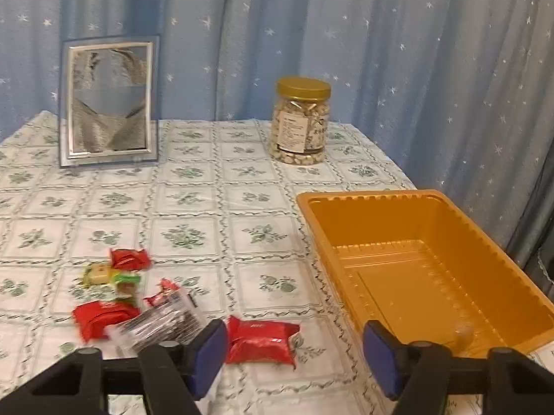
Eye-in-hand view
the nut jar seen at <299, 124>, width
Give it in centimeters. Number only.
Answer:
9.5
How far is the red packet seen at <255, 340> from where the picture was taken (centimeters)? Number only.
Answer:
29.6
